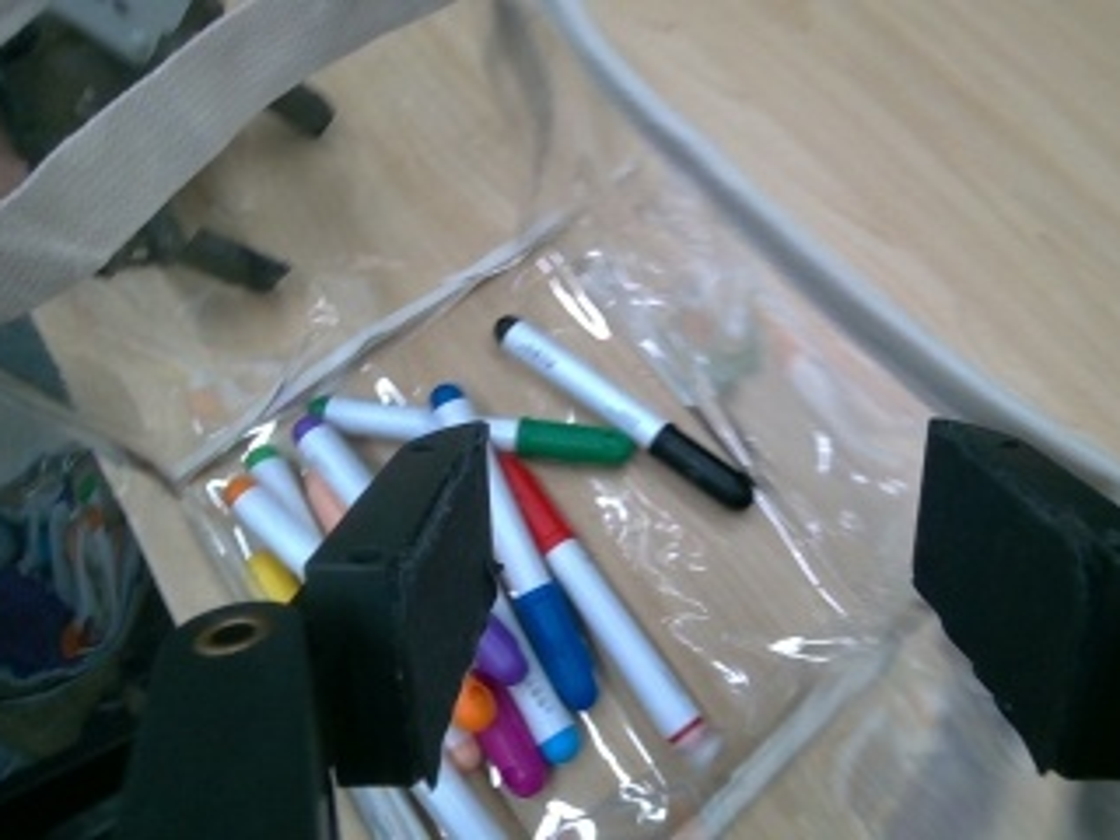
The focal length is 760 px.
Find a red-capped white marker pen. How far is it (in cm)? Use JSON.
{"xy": [659, 691], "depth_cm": 27.3}
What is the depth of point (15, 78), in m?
0.278
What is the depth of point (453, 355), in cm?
34.1
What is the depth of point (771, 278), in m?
0.360
